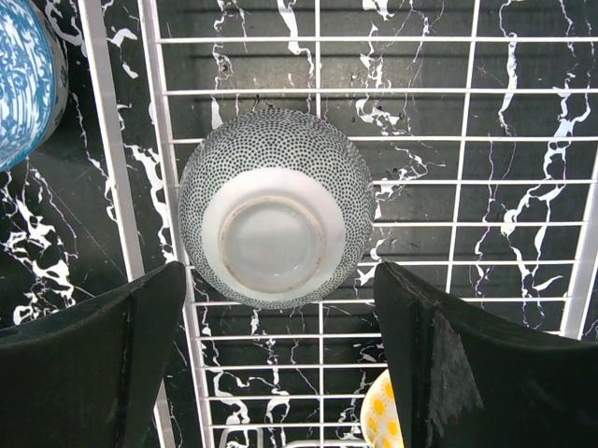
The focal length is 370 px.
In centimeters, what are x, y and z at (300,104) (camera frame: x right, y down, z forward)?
(0.1, -8.3, 24.6)

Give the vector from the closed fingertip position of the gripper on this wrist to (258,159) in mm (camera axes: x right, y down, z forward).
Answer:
(-11, -48, 19)

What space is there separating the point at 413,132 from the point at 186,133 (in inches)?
6.13

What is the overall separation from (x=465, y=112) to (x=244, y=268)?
0.183m

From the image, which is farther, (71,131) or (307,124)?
(71,131)

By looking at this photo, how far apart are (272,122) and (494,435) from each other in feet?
0.505

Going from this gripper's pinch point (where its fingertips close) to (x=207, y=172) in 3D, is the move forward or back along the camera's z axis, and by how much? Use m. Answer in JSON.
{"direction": "forward", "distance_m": 0.023}

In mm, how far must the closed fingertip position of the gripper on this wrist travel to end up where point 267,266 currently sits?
23

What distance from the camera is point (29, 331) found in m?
0.075

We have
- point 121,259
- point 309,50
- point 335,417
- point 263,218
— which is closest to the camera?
point 263,218

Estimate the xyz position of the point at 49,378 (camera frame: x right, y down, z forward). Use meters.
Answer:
(-0.044, 0.027, 0.064)

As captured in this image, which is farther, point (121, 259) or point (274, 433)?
point (274, 433)

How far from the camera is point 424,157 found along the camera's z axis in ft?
0.845

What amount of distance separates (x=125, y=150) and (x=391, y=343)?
22.0 centimetres

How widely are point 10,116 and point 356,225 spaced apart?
7.53 inches

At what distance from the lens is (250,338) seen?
0.291 m

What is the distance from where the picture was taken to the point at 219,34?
0.233 metres

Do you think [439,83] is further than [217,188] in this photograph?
Yes

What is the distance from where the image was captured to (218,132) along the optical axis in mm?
188

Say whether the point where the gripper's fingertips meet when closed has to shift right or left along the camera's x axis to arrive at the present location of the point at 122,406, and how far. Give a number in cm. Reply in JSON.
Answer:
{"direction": "left", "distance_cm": 3.7}

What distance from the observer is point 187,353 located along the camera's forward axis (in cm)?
30.6

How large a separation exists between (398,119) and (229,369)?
22.2cm

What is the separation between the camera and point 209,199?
16.9 cm

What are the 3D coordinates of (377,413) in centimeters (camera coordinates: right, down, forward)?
(5.4, 12.9, 25.4)

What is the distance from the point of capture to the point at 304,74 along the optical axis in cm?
24.0

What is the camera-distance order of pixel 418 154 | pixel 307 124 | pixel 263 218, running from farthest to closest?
pixel 418 154, pixel 307 124, pixel 263 218

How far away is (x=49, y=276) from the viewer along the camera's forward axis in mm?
283
